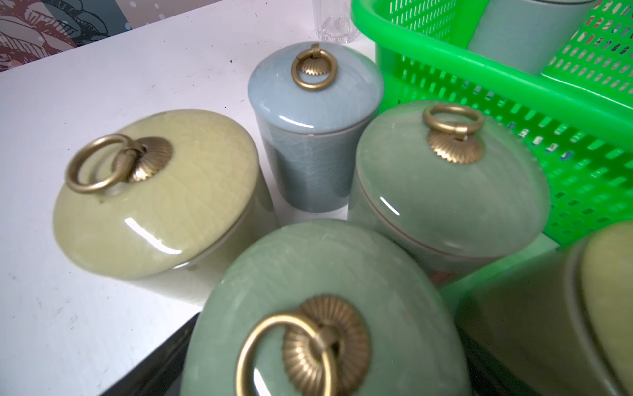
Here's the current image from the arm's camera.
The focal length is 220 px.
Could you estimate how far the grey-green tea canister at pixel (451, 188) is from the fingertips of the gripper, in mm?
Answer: Looks like 74 mm.
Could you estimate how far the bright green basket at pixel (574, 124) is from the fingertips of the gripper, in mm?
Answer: Looks like 141 mm.
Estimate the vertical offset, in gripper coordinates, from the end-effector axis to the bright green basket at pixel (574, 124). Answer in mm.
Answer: Move the gripper 70 mm up.
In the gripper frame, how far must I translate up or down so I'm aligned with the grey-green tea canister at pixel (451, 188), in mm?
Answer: You'd move 53 mm up.
